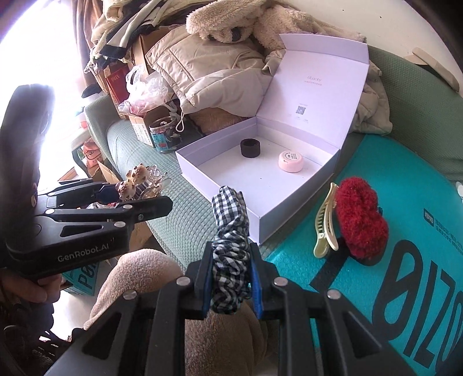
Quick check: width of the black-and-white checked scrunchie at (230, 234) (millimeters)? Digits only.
23

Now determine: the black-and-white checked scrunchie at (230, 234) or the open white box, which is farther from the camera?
open white box

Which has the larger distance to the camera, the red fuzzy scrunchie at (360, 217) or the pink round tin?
pink round tin

